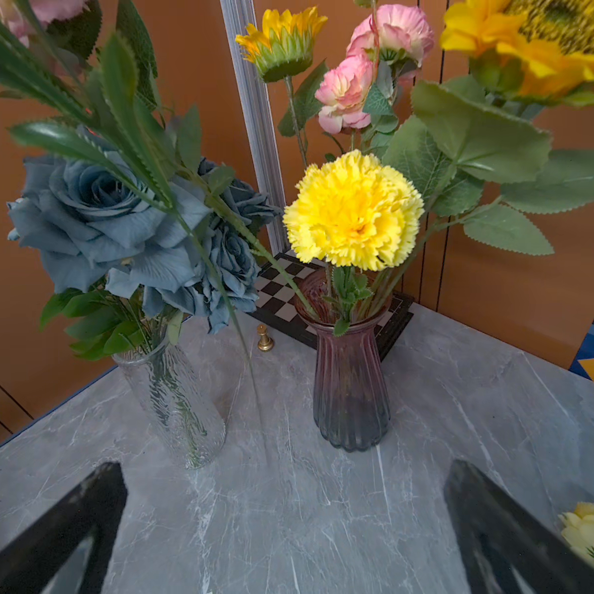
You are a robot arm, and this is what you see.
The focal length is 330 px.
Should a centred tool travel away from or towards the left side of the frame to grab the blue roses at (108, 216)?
towards
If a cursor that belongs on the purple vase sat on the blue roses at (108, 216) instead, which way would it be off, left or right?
left
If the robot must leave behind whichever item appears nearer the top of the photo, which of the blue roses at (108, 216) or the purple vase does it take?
the purple vase
